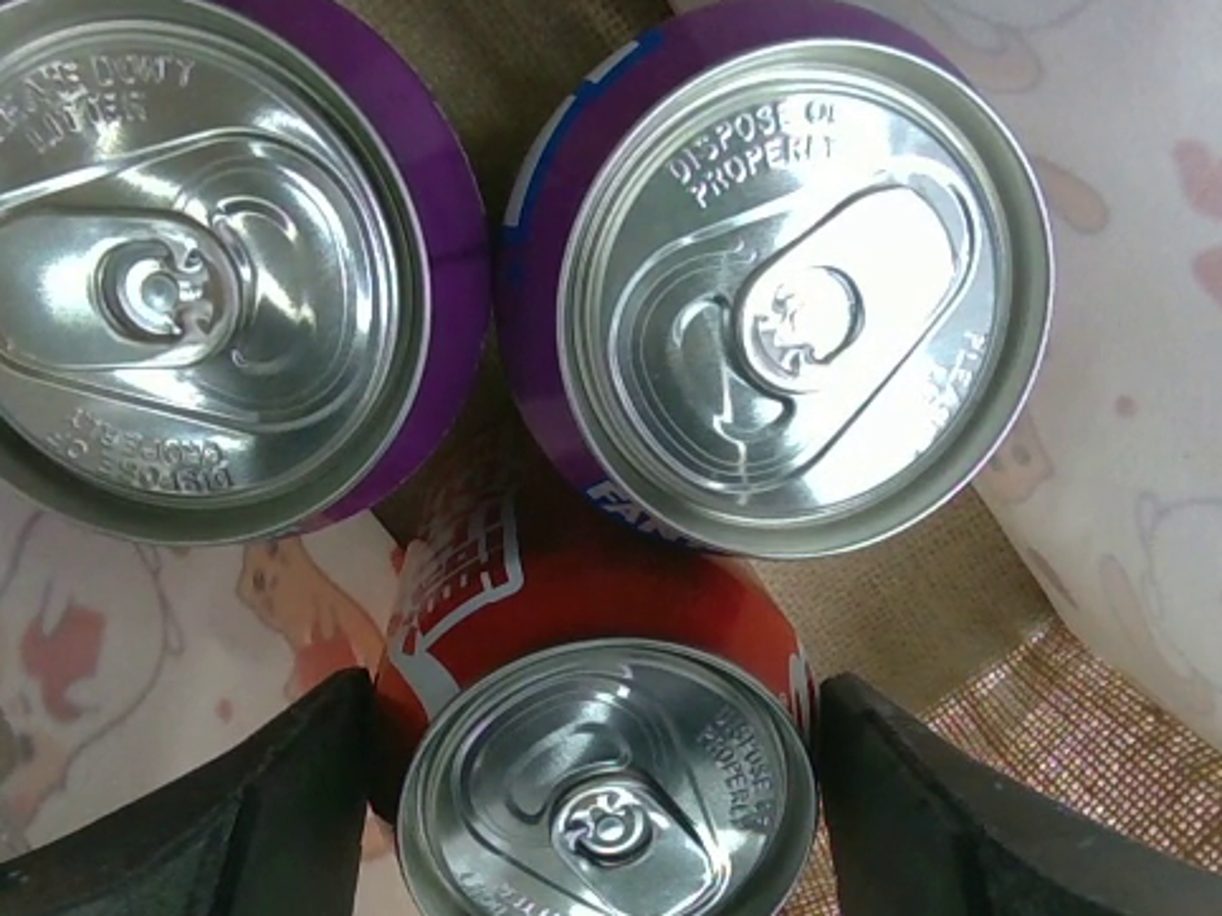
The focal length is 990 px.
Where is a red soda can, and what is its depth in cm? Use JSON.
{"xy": [595, 687], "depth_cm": 12.0}
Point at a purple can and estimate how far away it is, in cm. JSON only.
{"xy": [775, 261], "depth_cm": 10.1}
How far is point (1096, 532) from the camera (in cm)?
16.7
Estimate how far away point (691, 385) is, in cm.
10.7
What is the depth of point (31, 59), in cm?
8.6
